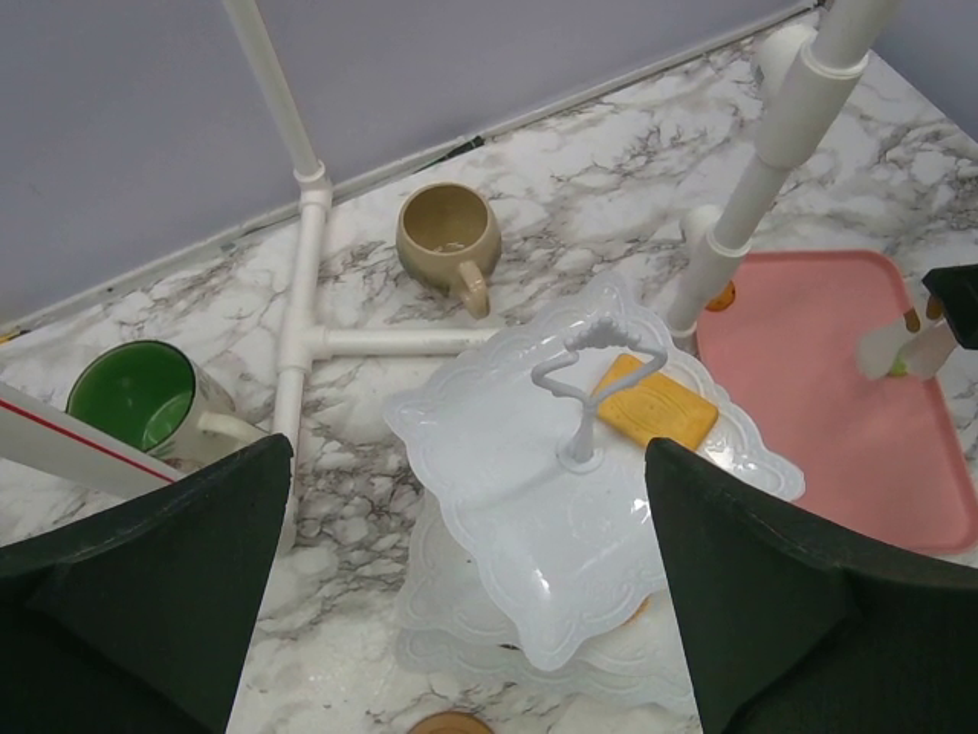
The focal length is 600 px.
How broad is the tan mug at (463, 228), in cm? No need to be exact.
10 centimetres
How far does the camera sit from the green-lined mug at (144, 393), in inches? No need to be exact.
20 inches
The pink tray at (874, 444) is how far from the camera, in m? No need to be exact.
0.55 metres
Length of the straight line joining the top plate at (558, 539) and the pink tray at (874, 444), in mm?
423 millimetres
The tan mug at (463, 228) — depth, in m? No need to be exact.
0.60 metres
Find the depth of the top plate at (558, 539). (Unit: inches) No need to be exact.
11 inches
